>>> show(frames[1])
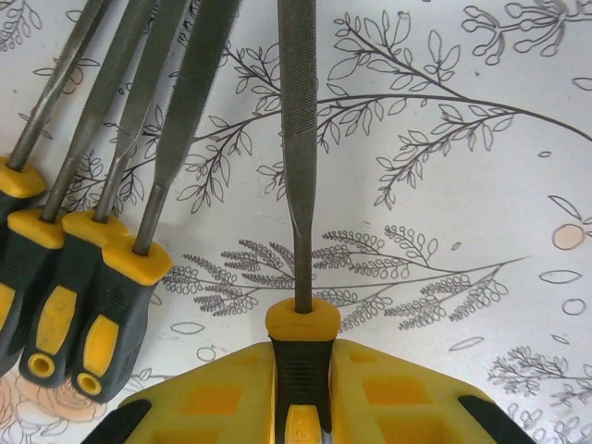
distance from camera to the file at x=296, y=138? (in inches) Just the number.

3.2

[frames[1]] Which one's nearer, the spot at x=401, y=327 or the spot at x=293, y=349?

spot at x=293, y=349

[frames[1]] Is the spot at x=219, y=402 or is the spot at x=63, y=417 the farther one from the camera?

spot at x=63, y=417

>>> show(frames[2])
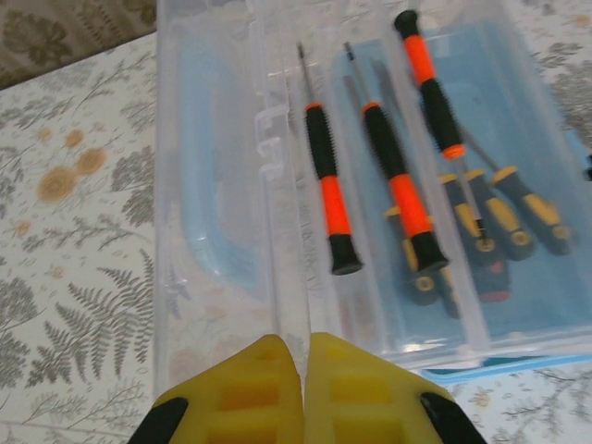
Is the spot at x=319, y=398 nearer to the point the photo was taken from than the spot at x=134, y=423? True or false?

true

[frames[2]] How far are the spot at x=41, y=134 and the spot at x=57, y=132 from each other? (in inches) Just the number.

0.8

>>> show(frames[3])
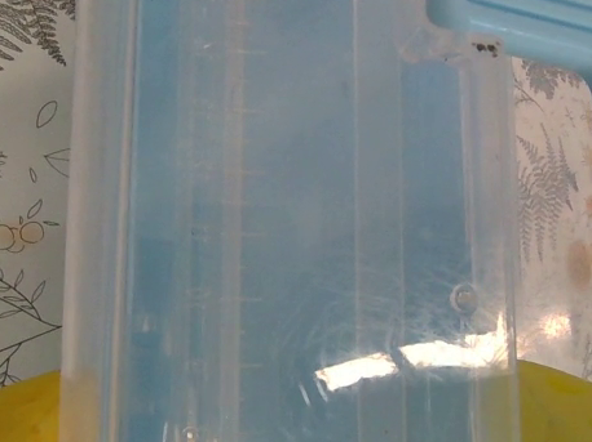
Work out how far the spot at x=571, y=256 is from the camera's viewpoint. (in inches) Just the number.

16.2

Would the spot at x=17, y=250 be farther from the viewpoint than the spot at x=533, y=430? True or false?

true

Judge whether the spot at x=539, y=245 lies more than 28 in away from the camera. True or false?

false

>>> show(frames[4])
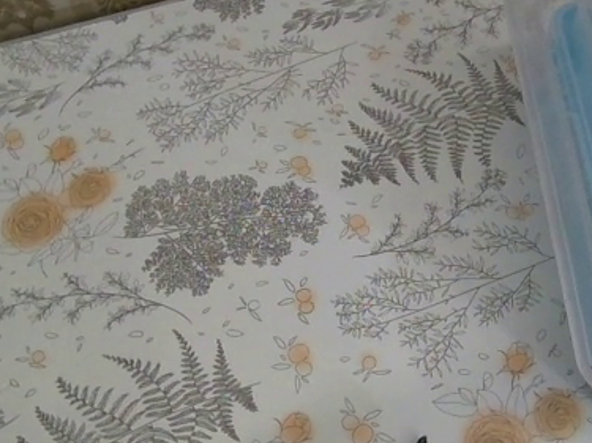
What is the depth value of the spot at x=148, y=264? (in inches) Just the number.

15.9

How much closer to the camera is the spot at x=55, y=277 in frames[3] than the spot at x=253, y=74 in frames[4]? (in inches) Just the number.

10.9

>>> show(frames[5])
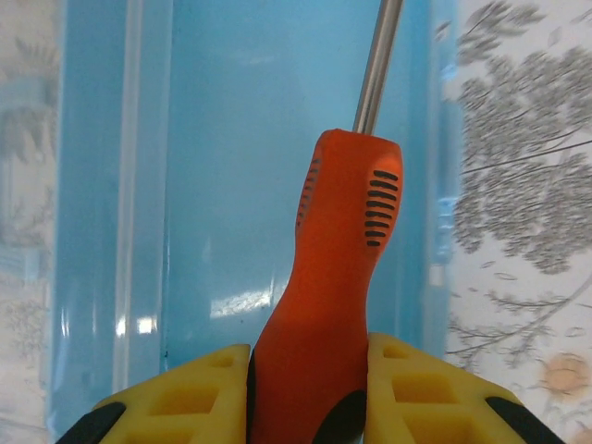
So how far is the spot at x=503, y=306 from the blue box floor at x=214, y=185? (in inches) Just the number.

6.5

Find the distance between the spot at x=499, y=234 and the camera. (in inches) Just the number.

6.9

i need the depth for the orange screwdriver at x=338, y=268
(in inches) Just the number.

3.3

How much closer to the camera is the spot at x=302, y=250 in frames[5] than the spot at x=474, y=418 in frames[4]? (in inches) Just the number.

10.2

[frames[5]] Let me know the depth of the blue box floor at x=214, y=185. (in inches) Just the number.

8.3

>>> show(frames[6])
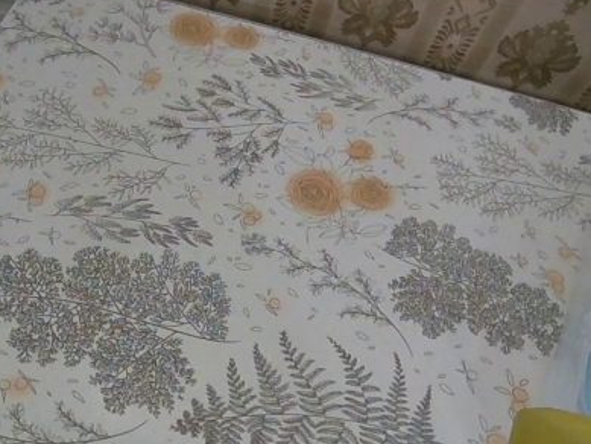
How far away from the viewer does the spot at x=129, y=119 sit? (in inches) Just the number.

17.0

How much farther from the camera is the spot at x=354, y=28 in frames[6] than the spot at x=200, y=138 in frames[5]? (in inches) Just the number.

12.6

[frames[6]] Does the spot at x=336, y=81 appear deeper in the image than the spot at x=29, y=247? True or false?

true

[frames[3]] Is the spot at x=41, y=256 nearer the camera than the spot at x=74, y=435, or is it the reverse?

spot at x=74, y=435

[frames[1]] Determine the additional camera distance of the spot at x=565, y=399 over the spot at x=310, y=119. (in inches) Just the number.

1.4

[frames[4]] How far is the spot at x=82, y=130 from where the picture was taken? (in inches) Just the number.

17.8

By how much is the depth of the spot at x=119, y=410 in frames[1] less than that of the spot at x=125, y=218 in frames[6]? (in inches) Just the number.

12.9

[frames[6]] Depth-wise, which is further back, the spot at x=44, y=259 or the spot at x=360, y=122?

spot at x=360, y=122

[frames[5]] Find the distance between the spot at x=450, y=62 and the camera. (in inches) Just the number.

7.2

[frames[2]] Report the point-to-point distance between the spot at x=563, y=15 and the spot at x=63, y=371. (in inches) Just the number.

23.6

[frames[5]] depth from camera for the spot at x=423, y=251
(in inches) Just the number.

7.2

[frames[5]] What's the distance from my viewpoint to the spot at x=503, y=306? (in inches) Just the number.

6.9

